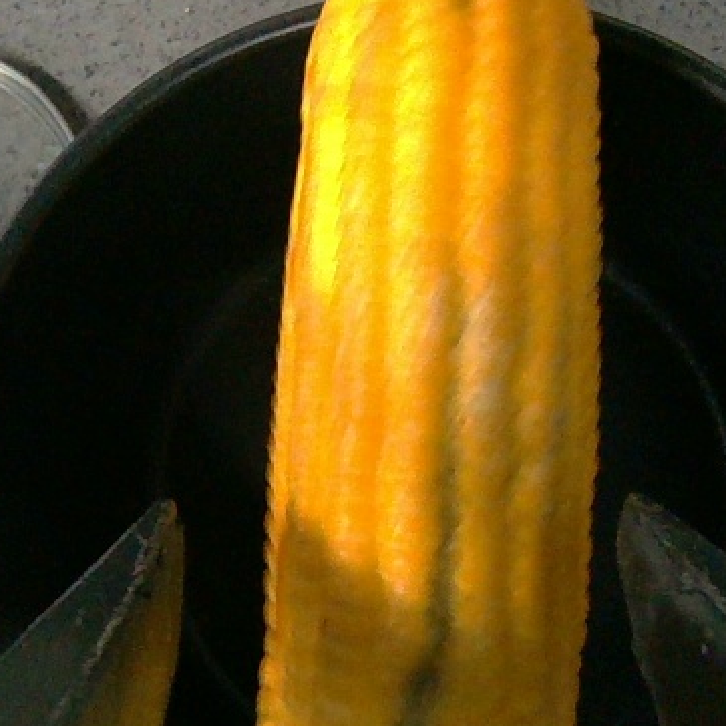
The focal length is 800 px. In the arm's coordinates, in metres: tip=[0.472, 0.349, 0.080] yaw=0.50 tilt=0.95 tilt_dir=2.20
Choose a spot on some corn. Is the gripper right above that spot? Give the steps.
Corn: pixel (433, 455)
Going straight down, the gripper lands at: (391, 518)
Gap right in the image: about 0.006 m
Gap up in the image: about 0.005 m
Image right, in the arm's axes = (cos(yaw), sin(yaw)) = (cos(0.50), sin(0.50)) = (0.878, 0.479)
Image up, in the arm's axes = (-sin(yaw), cos(yaw)) = (-0.479, 0.878)
Move = gap right * image right + gap up * image up = 0.006 * (0.878, 0.479) + 0.005 * (-0.479, 0.878) = (0.003, 0.007) m
Goal = tip + move = (0.472, 0.349) + (0.003, 0.007) = (0.475, 0.356) m
Length of the move = sqrt(0.003^2 + 0.007^2) = 0.008 m
Lined up (within 0.02 m)? 0.008 < 0.02, so yes
